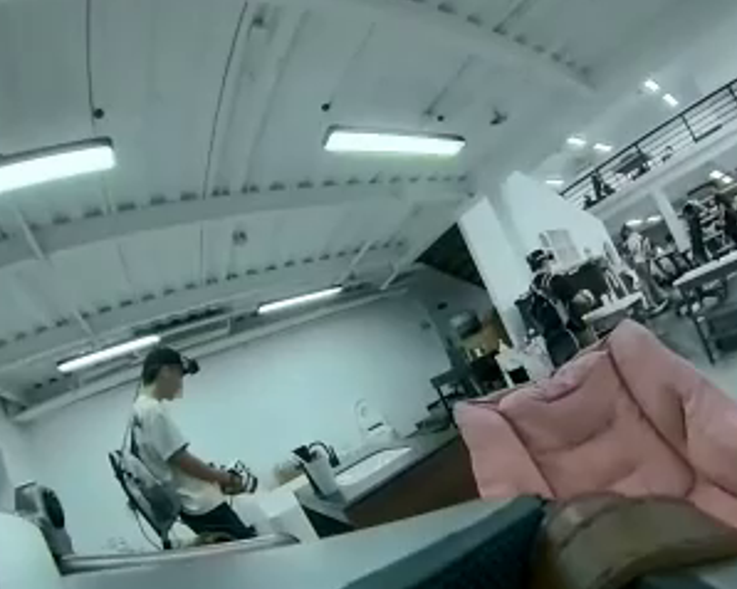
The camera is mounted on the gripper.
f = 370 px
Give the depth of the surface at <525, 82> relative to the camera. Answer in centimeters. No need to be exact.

273 cm

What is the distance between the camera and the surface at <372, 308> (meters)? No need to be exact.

5.34 m

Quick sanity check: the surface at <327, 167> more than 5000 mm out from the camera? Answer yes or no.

No

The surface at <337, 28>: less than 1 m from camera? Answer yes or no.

No

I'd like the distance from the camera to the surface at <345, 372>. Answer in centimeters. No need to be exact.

510 cm

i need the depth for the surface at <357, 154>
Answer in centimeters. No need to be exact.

322 cm

